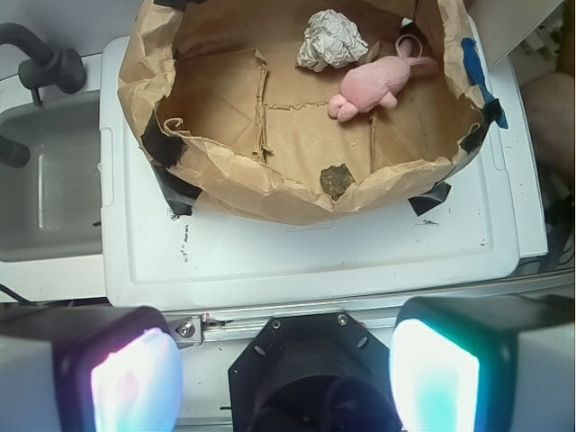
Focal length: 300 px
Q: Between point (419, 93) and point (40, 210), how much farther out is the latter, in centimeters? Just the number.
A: 8.5
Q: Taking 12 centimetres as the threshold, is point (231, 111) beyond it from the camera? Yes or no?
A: yes
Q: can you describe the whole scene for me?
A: a robot's wrist camera looks down at a cut-open brown paper bag, held with bits of dark tape on a white lid-like surface, with a pink stuffed toy, a balled-up silvery wad and a small rough brown lump inside. to the left there's a grey sink with a dark faucet. black gripper parts with bright glowing lights fill the bottom of the view.
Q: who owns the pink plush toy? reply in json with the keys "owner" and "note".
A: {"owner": null, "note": "can't tell who owns it from the photo"}
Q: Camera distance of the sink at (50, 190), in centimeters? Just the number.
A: 37.7
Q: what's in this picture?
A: an open brown paper bag with a pink plush toy, a crumpled silver ball and a small brownish rock-like lump in it, sitting on a white surface beside a grey sink.
